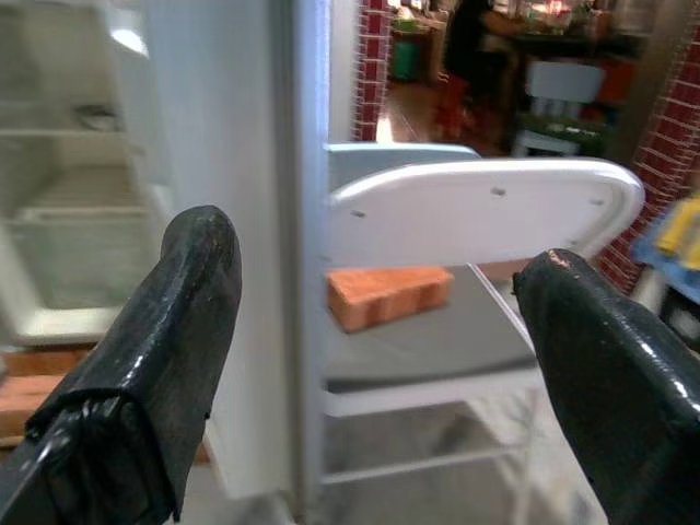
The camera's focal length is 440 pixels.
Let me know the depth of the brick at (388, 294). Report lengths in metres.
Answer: 0.728m
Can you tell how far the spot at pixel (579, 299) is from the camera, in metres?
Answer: 0.078m
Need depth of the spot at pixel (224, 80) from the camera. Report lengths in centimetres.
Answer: 32.2cm
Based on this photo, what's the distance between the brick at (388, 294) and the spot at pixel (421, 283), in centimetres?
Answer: 6.7cm
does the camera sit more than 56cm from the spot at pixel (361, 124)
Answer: yes
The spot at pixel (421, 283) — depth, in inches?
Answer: 29.7in
